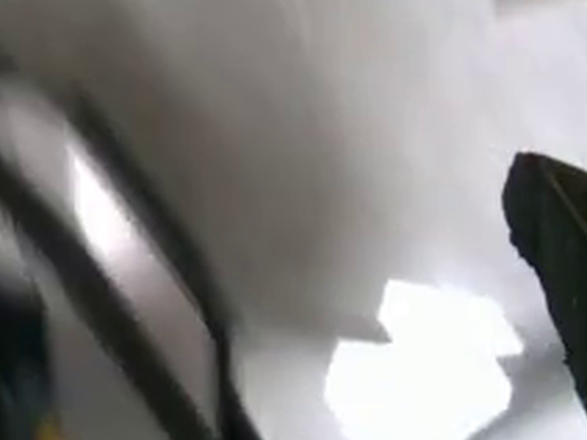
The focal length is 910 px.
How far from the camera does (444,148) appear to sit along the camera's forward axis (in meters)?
0.66

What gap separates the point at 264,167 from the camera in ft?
2.18

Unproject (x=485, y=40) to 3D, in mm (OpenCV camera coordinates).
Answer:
(123, -120, 642)

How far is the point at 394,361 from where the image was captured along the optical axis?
2.279 feet

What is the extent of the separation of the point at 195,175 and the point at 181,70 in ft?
0.25

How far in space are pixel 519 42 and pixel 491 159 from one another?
0.08m

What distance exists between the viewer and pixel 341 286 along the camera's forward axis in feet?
2.24

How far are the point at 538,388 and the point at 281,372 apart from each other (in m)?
0.18

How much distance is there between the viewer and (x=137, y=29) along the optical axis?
644 mm

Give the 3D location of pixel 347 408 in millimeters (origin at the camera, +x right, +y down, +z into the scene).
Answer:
(36, 139, 703)

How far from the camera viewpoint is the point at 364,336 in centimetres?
69.1

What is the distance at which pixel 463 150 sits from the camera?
0.66 meters

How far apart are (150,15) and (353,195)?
0.630ft

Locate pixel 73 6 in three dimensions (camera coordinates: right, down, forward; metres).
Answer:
(-0.159, -0.155, 0.641)

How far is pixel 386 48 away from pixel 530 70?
0.09 m

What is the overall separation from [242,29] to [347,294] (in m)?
0.21

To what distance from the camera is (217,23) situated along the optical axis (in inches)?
25.32

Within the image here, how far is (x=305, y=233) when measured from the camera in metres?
0.68
